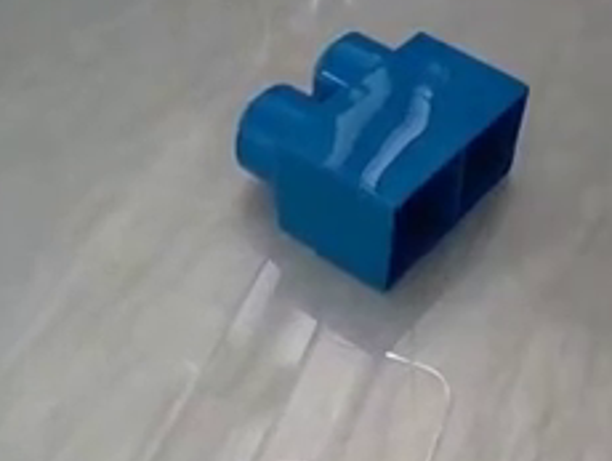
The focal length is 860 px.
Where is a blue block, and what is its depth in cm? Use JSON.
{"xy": [381, 153], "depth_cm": 21.0}
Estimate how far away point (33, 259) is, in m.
0.220
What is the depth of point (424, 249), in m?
0.229
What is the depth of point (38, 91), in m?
0.257
